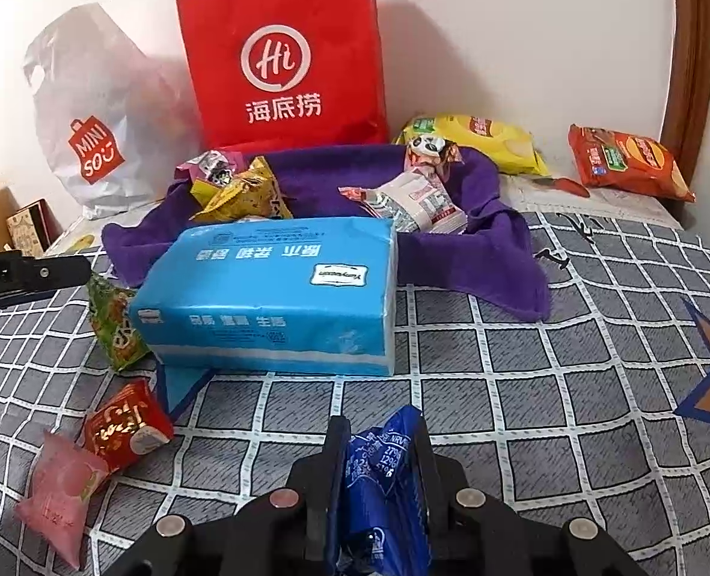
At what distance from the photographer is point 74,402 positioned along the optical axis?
20.5 centimetres

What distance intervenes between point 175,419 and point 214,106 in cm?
38.3

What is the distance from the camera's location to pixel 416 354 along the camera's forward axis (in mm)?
214

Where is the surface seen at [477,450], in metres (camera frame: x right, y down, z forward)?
(0.060, 0.079, 0.162)

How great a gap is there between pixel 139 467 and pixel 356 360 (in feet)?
0.467

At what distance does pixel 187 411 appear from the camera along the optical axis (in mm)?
196

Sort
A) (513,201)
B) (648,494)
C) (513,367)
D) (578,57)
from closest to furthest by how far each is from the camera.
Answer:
1. (648,494)
2. (513,367)
3. (513,201)
4. (578,57)

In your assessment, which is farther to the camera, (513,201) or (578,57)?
(578,57)

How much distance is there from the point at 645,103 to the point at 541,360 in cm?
53.0

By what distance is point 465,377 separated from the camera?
0.643 ft

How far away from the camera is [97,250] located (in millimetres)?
356

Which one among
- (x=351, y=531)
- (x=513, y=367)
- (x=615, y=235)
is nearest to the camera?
(x=351, y=531)

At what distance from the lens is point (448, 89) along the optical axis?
463 mm

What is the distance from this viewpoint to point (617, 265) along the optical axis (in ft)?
0.851

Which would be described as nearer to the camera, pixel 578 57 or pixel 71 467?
pixel 71 467

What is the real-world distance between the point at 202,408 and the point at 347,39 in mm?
374

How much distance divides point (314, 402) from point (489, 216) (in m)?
0.184

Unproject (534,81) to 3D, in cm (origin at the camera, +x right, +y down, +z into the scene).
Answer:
(24.9, -30.8, 43.1)

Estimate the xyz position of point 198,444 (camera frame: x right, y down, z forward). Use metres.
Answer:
(-0.088, 0.084, 0.179)

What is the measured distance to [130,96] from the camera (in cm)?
35.8

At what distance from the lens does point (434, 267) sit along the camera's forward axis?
25.0cm

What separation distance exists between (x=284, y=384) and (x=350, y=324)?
6.3cm

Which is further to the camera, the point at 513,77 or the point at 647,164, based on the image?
the point at 513,77
